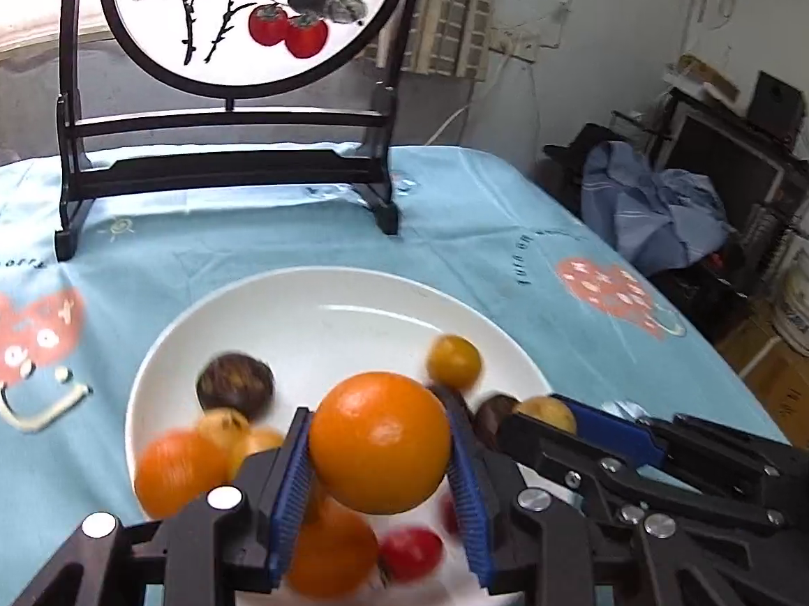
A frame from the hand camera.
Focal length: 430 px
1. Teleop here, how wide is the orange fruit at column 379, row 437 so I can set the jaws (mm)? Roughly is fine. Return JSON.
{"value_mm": 35}
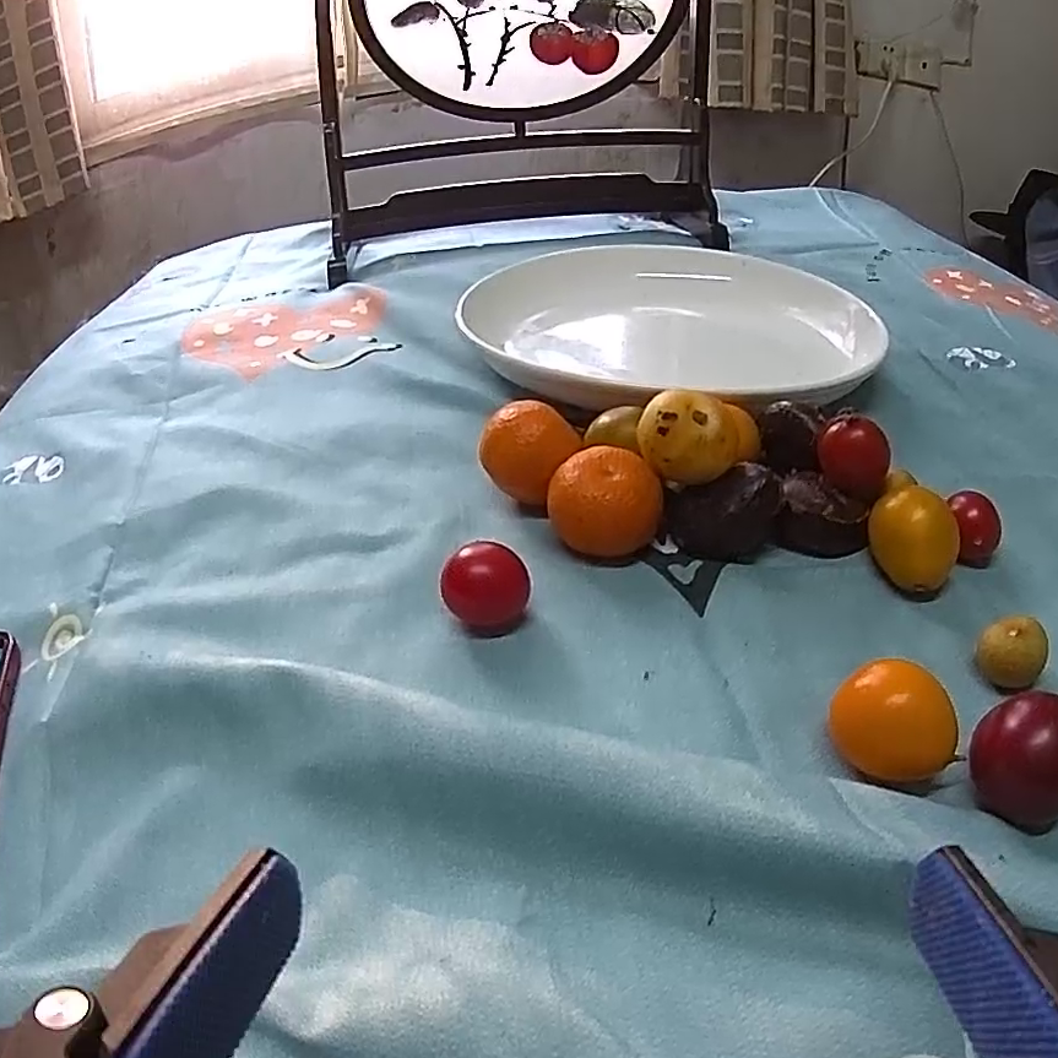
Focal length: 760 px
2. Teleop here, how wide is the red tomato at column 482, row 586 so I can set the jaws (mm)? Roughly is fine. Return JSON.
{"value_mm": 32}
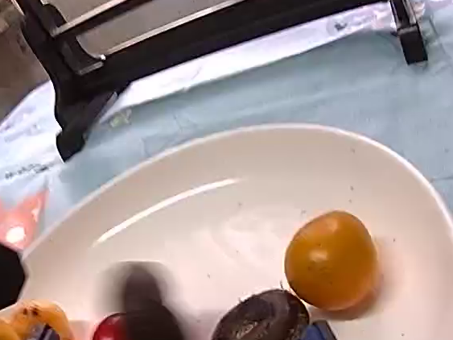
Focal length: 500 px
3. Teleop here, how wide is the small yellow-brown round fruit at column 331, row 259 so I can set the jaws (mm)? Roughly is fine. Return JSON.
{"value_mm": 36}
